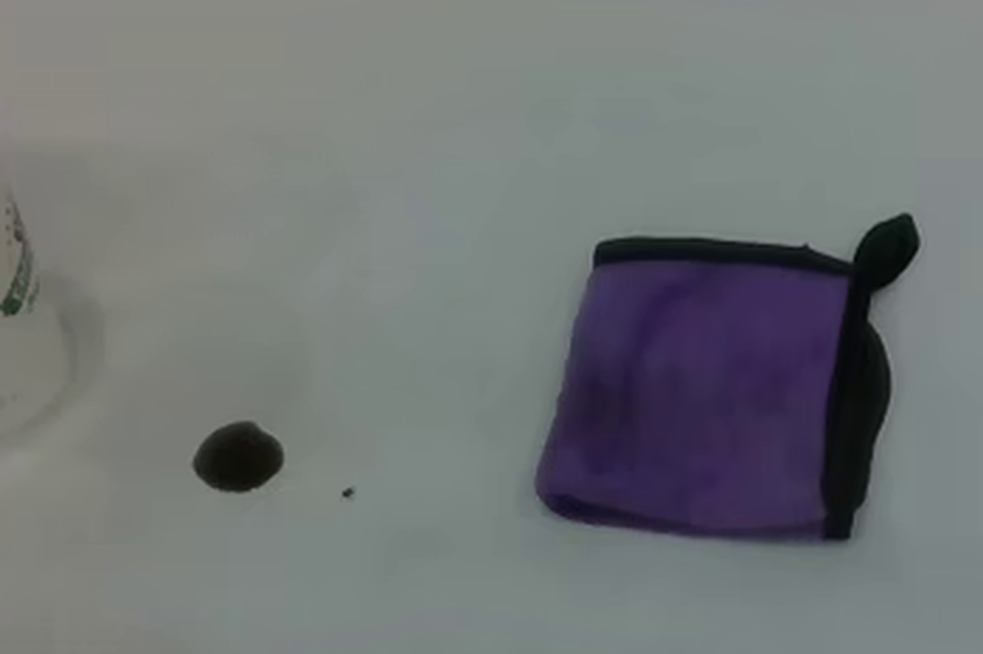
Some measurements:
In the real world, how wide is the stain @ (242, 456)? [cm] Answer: 2.8 cm.
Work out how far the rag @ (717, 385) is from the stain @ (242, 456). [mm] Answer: 170 mm.
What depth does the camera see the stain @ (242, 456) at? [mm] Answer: 606 mm.
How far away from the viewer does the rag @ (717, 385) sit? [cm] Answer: 59.5 cm.
